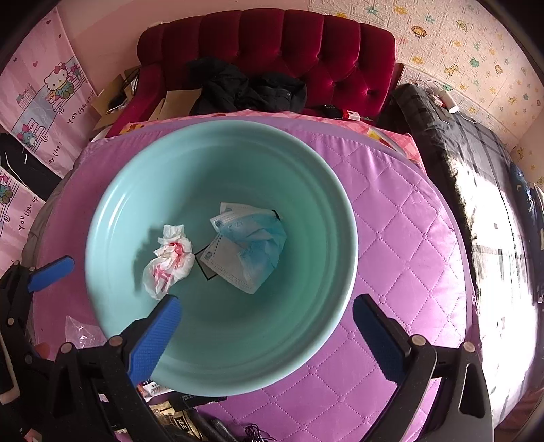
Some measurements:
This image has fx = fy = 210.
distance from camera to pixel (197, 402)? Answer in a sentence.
The depth is 0.174 m.

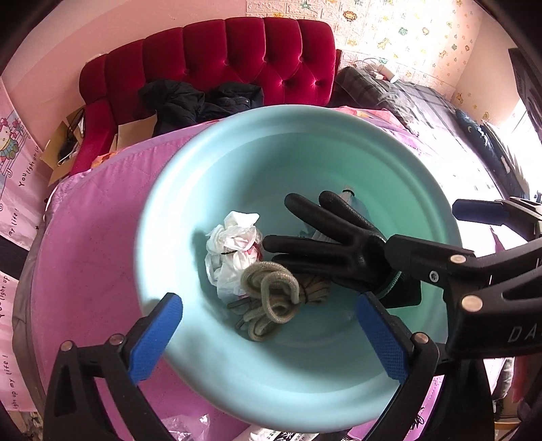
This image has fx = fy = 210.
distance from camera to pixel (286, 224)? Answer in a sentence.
The depth is 0.229 m.

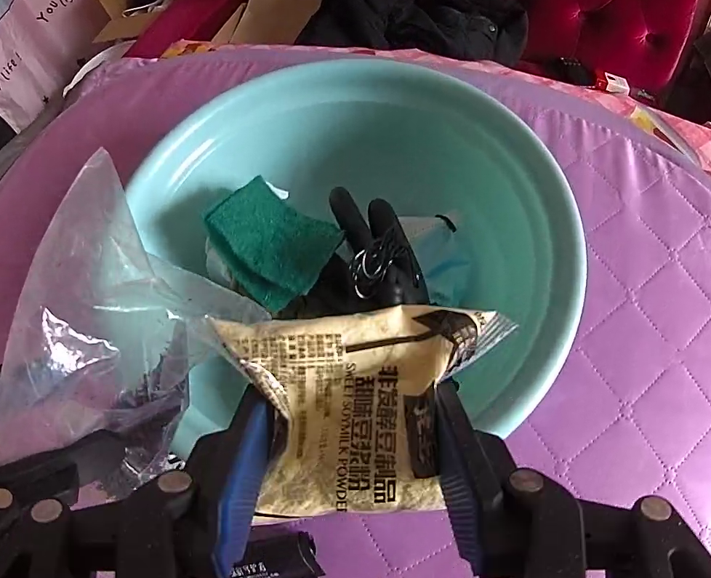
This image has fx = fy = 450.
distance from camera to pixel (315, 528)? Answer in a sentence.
The depth is 0.251 m.

